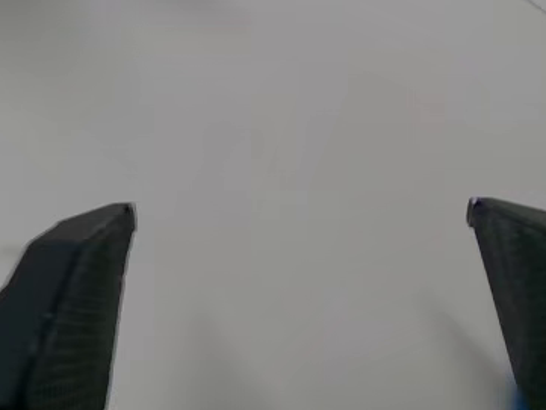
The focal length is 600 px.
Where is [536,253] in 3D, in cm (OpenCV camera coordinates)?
(3.5, 0.6, 8.3)

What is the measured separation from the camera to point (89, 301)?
76 mm

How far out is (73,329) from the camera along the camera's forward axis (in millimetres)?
69

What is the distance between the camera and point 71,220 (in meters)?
0.09

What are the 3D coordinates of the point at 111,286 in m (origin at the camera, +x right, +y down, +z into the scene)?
(-0.024, 0.012, 0.087)

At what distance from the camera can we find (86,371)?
7.4 centimetres

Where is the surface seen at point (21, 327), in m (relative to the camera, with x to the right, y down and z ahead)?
(-0.027, 0.013, 0.063)

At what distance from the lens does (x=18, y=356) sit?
0.198 feet

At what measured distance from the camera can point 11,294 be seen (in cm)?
6.8

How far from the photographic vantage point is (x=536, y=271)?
8.3cm

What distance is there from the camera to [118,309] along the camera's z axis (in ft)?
0.30

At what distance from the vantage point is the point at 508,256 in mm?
92
